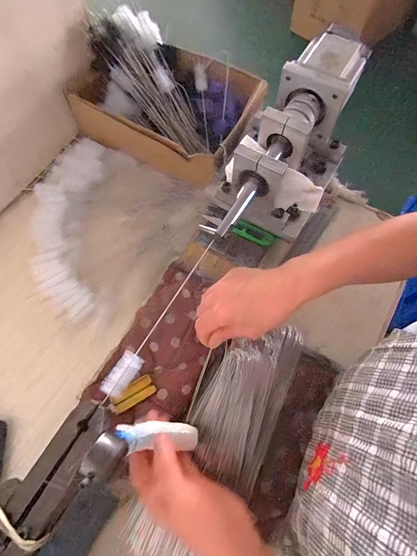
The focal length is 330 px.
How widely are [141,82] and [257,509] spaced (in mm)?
628

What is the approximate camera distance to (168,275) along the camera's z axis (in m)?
0.440

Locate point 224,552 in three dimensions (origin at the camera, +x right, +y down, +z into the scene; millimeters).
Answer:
(13, 225, 272)

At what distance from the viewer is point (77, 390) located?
0.420 m

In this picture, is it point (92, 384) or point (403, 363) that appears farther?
point (92, 384)

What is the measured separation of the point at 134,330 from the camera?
407 millimetres

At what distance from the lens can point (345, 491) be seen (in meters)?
0.237

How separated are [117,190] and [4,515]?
446 mm

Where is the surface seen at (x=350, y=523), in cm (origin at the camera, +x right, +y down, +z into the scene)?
(9.4, 16.2, 21.9)

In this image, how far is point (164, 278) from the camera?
0.438m

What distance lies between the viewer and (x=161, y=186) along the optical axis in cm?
56.4

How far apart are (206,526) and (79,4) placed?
67.8 centimetres

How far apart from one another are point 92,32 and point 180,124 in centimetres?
19.0

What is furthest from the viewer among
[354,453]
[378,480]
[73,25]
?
[73,25]

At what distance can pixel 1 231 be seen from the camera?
526 mm

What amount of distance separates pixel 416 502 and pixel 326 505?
7.3cm

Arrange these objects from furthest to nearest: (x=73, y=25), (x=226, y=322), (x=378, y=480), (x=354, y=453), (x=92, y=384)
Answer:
(x=73, y=25), (x=92, y=384), (x=226, y=322), (x=354, y=453), (x=378, y=480)

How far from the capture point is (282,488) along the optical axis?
1.276 ft

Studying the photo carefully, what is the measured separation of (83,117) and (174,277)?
0.323 meters

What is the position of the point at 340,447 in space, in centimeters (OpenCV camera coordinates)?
(10.5, 13.5, 26.5)

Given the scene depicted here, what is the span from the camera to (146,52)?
54.6 centimetres

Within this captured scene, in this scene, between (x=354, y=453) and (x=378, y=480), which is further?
(x=354, y=453)

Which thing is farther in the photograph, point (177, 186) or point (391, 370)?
point (177, 186)
